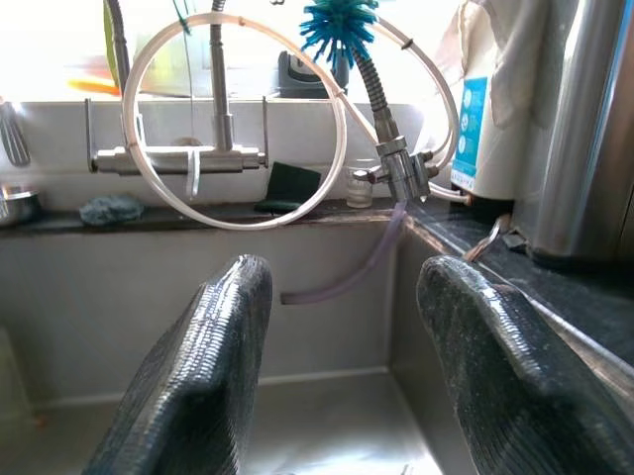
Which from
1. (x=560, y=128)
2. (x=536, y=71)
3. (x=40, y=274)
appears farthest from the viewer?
(x=40, y=274)

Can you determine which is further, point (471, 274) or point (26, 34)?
point (26, 34)

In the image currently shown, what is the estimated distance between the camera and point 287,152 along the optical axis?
0.490 meters

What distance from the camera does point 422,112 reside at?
19.49 inches

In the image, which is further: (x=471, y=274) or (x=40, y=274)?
(x=40, y=274)

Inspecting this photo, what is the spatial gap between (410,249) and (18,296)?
1.479 feet

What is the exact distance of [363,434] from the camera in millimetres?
450

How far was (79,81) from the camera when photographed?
0.477 meters

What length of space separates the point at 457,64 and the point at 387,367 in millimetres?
392

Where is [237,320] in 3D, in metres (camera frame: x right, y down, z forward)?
(-0.014, 0.015, 0.068)

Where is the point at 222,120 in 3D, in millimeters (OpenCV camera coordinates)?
(-107, -128, 427)

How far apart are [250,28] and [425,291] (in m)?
0.386

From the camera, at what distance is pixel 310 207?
1.475 feet

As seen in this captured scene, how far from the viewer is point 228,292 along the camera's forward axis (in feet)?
0.245

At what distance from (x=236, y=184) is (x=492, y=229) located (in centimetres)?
30.1

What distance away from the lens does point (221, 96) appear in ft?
1.382

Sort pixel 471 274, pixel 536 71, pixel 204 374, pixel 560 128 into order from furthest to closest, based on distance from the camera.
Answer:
pixel 536 71
pixel 560 128
pixel 471 274
pixel 204 374

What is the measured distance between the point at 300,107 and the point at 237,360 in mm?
450

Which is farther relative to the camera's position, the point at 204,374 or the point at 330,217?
the point at 330,217

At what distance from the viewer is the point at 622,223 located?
11.63 inches

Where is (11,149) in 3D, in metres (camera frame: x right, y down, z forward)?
(-0.349, -0.099, 0.439)

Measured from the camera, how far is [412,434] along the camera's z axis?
1.466ft

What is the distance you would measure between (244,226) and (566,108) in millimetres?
317
